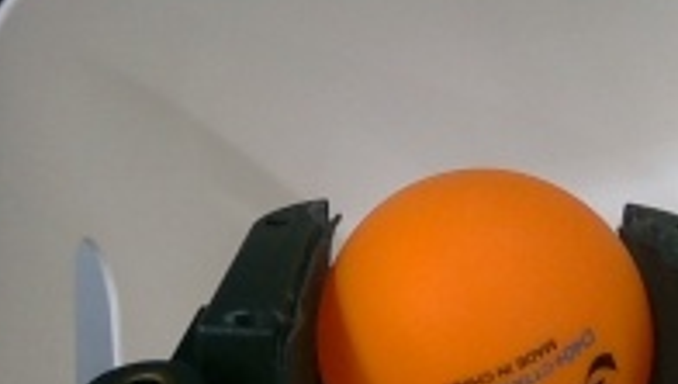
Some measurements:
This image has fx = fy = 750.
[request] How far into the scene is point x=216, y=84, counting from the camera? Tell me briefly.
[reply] Estimated at 20.5cm.
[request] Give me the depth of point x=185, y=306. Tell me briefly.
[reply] The camera is 21.2cm from point x=185, y=306.
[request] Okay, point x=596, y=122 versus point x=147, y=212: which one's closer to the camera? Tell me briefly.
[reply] Point x=147, y=212 is nearer.
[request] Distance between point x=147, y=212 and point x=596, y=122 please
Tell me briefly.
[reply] About 15.4cm, straight-line.
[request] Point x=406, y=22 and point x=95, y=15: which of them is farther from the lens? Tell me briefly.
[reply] Point x=406, y=22 is more distant.
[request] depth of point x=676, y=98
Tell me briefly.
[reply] Maybe 25.5cm.
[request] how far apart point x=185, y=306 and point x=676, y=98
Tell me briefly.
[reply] roughly 17.8cm
